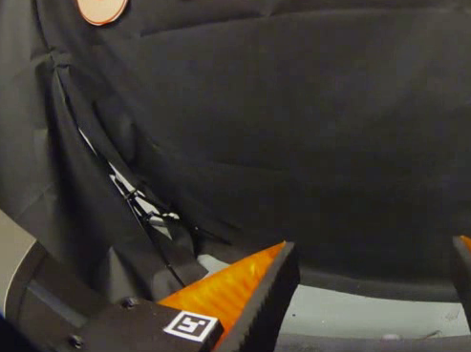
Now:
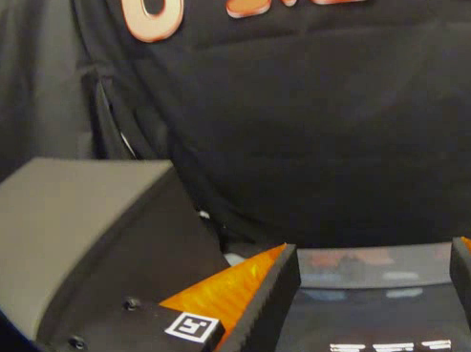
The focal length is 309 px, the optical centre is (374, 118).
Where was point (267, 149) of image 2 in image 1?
[230, 156]
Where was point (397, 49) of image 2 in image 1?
[394, 38]
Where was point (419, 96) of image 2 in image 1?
[421, 104]
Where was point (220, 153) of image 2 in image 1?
[182, 155]
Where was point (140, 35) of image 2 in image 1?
[91, 19]
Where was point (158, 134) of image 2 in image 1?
[121, 127]
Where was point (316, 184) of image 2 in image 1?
[289, 199]
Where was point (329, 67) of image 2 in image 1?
[301, 60]
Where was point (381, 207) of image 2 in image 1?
[366, 228]
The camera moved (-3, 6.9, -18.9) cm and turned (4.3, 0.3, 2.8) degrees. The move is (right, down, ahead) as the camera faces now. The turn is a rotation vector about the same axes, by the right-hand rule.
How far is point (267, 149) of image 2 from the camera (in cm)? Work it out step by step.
Match in image 1: (230, 156)
Lens distortion: too large to triangulate
Depth ~ 85.4 cm
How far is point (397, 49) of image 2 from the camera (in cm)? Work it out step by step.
Match in image 1: (394, 38)
Lens distortion: too large to triangulate
Depth ~ 70.5 cm
